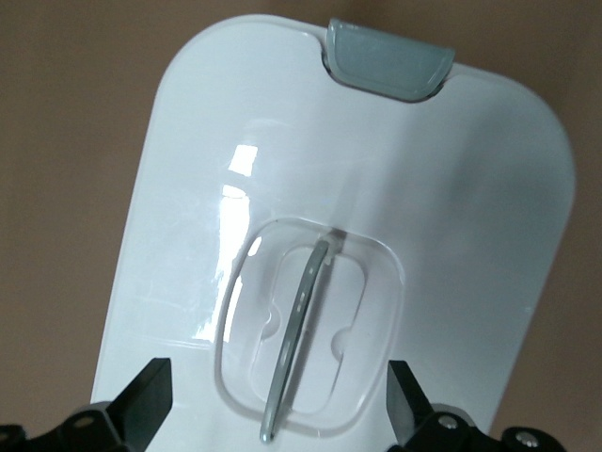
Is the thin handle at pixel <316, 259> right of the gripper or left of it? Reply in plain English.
Right, no doubt.

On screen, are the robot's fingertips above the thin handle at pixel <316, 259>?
No.

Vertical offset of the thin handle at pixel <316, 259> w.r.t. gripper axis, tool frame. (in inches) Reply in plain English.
1.6in up.

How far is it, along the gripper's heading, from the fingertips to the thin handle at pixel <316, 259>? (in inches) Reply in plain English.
That'd be 2.0in.

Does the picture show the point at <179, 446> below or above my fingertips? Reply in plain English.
The point at <179, 446> appears below the fingertips in the picture.

